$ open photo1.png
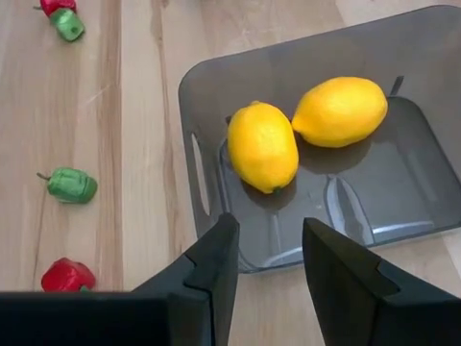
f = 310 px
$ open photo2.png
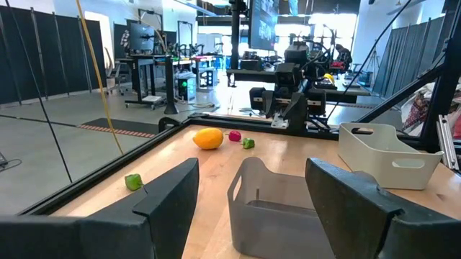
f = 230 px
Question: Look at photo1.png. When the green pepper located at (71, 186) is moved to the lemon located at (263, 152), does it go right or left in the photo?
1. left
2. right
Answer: 2

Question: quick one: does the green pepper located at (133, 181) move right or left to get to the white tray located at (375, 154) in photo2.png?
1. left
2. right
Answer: 2

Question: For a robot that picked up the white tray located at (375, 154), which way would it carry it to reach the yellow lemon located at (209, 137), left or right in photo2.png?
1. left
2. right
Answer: 1

